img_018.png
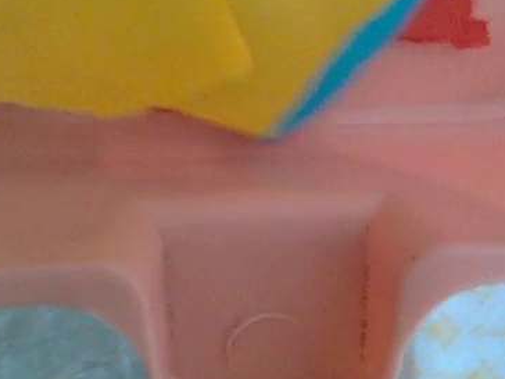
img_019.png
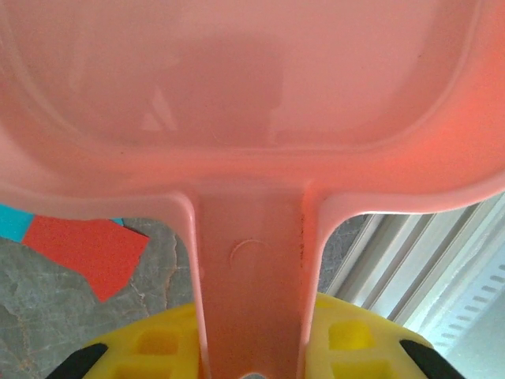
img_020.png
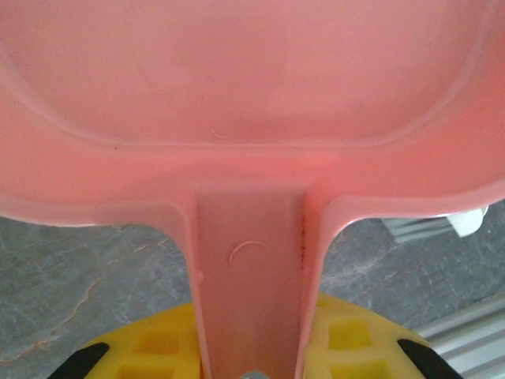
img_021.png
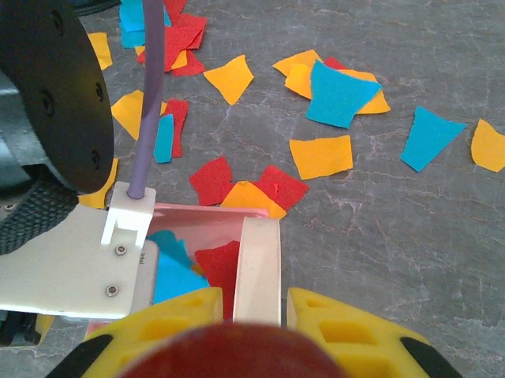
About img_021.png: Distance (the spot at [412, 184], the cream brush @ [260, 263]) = 185 mm.
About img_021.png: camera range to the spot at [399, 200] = 270 mm.
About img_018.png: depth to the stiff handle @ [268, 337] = 63 mm.
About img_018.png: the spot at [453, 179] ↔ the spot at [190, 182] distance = 32 mm.
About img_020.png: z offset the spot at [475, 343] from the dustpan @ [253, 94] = 277 mm.
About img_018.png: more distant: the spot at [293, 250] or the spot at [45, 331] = The spot at [45, 331].
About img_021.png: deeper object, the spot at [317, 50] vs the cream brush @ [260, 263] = The spot at [317, 50].
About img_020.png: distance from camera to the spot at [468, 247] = 357 mm.
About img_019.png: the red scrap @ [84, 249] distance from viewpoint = 178 mm.
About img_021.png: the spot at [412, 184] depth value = 276 mm.
